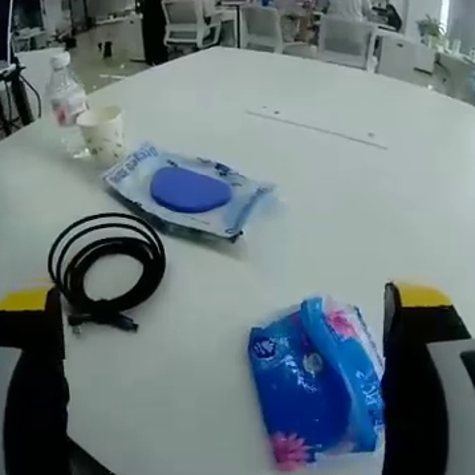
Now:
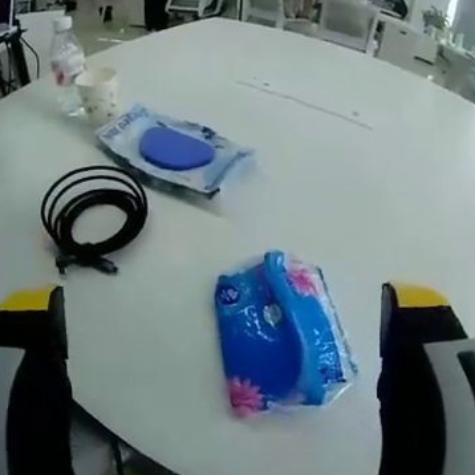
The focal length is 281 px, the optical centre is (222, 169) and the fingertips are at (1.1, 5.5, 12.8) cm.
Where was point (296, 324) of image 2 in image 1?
[341, 371]
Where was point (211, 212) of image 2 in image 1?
[234, 257]
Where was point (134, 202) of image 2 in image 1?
[150, 250]
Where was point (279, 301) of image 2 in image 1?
[319, 350]
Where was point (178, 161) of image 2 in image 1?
[193, 203]
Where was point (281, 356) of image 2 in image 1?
[326, 405]
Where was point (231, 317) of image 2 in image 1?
[269, 371]
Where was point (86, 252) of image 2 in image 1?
[102, 309]
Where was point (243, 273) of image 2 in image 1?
[278, 323]
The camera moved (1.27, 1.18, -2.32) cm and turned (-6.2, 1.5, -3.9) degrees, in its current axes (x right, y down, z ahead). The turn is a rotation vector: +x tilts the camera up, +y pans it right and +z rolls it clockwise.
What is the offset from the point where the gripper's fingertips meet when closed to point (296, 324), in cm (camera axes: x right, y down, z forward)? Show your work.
Match in image 1: (341, 371)
Lens distortion: too large to triangulate
Depth ≈ 18.0 cm
Right of the camera ≈ 5.5 cm
Down from the camera ≈ 11.5 cm
Offset = (right, down, depth) - fingertips = (5.5, 11.5, 18.0) - (1.1, 5.5, 12.8) = (4.4, 6.0, 5.2) cm
Between the fingers? no
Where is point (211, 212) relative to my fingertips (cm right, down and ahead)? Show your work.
Match in image 1: (234, 257)
Lens distortion: too large to triangulate
Depth ≈ 30.7 cm
Right of the camera = (x - centre x) · depth / focal length = (211 - 222) · 30.7 / 281 = -1.2 cm
Down from the camera = (y - centre y) · depth / focal length = (212 - 169) · 30.7 / 281 = 4.7 cm
Offset = (right, down, depth) - fingertips = (-1.2, 4.7, 30.7) - (1.1, 5.5, 12.8) = (-2.3, -0.8, 17.9) cm
Between the fingers? no
